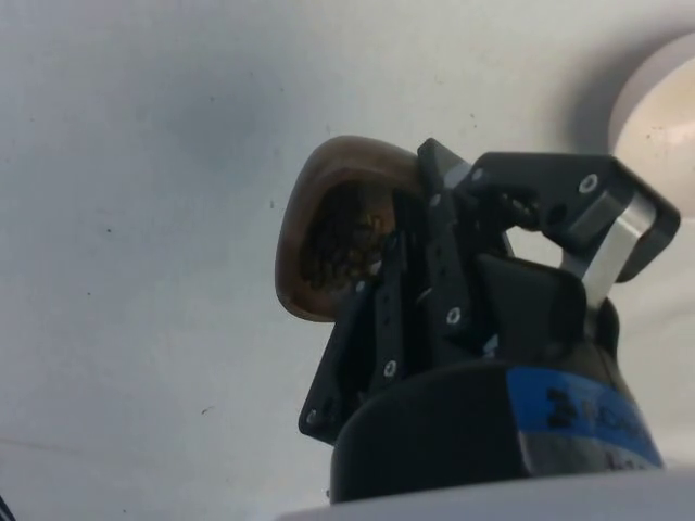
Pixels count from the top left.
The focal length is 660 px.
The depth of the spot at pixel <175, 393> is 59 centimetres.
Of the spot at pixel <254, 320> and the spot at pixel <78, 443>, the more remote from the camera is the spot at pixel <78, 443>.
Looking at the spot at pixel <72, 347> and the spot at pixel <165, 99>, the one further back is the spot at pixel <72, 347>.
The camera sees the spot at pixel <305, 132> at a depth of 41 centimetres.
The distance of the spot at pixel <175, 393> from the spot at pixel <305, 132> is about 30 centimetres.
